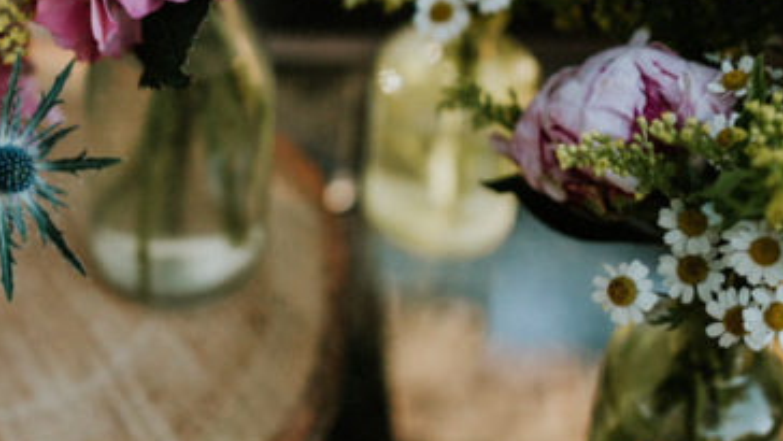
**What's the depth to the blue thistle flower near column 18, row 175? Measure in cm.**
60.2cm

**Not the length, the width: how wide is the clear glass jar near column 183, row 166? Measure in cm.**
8.2cm

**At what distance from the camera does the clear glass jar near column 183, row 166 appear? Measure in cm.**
74.4cm

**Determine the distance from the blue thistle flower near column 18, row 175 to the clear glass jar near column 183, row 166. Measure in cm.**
15.4cm

